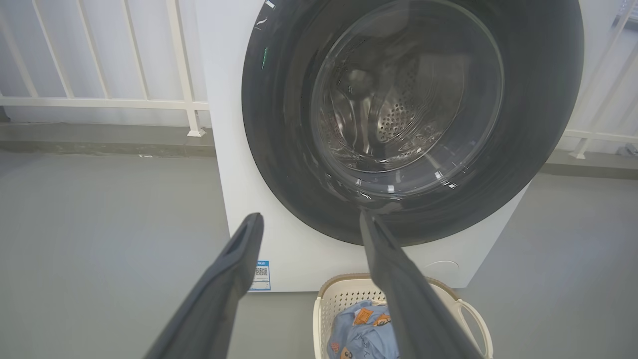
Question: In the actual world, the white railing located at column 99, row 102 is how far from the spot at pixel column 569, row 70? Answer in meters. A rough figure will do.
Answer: 1.42 meters

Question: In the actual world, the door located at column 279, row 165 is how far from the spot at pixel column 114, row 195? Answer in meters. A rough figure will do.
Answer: 0.80 meters

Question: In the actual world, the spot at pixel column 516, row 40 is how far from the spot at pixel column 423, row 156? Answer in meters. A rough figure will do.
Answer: 0.21 meters

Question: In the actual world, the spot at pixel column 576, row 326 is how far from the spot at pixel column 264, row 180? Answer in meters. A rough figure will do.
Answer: 0.82 meters

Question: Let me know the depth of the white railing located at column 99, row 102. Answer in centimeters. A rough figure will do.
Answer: 99 centimeters

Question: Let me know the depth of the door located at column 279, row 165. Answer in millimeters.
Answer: 376 millimeters

